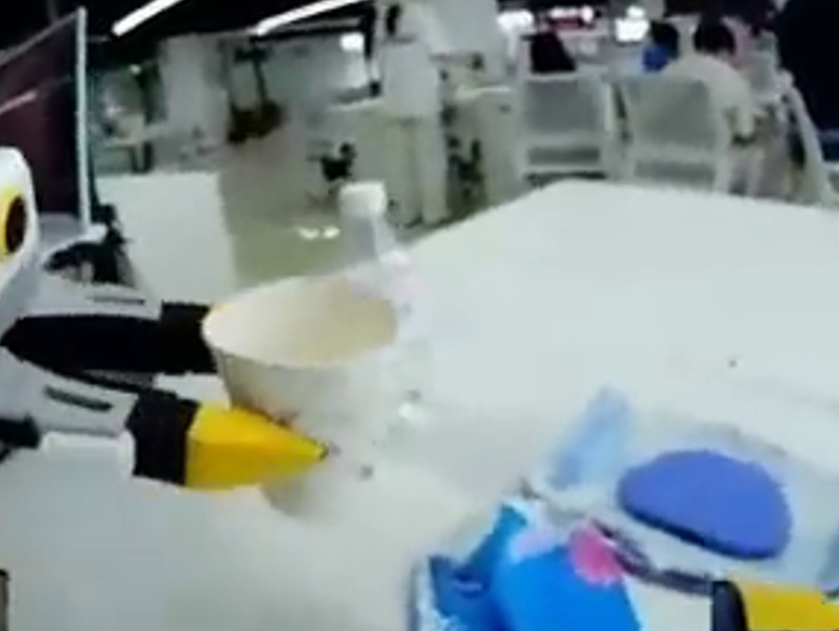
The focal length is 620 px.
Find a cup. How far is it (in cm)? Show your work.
Location: (300, 344)
Edge pixels: (283, 284), (362, 483)
Apparent size = √((362 - 283)² + (483 - 284)²) = 214 px
Physical size ≈ 8.7 cm
Depth = focal length · physical size / apparent size = 620 · 8.7 / 214 = 25.2 cm
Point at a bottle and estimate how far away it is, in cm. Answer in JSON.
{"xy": [385, 253], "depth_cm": 43.3}
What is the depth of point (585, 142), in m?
2.754
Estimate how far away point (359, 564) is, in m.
0.330
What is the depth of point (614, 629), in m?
0.242
